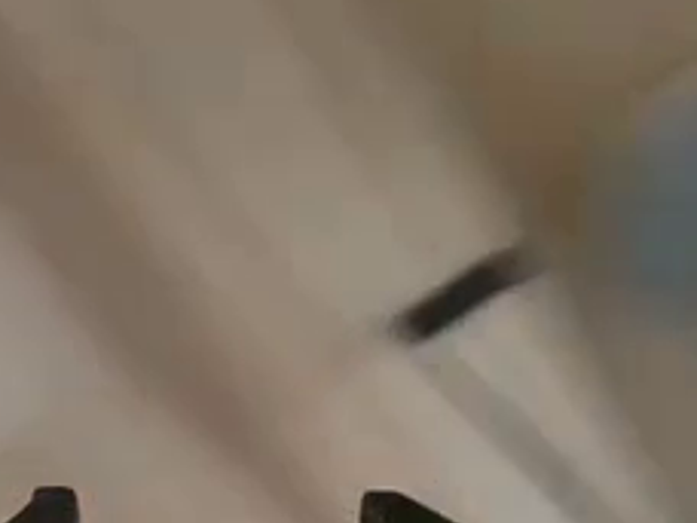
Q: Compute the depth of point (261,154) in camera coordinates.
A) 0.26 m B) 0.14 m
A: A
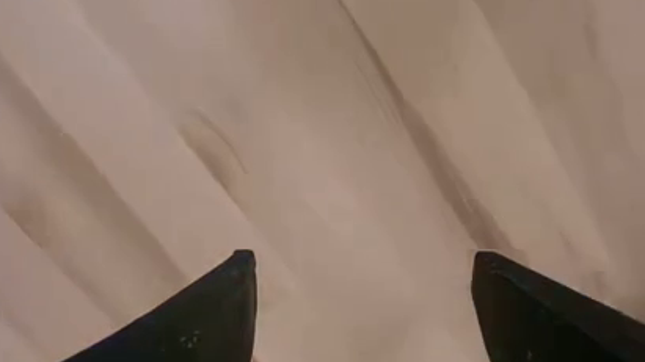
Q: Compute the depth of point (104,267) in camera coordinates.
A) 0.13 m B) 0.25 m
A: B
